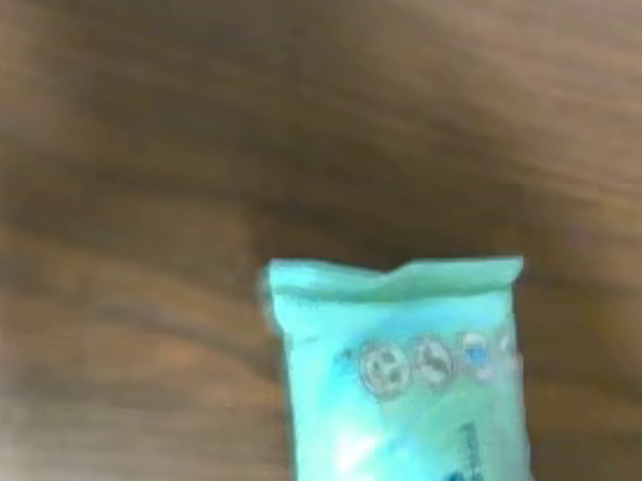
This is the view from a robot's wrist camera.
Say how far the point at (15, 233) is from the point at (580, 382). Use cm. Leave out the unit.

18.0

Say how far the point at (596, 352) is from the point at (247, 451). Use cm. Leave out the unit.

12.7

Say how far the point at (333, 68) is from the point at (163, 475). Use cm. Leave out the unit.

12.2

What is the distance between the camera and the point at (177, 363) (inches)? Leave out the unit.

7.5

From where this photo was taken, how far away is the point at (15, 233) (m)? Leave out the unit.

0.177

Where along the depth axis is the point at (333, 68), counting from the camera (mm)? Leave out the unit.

222

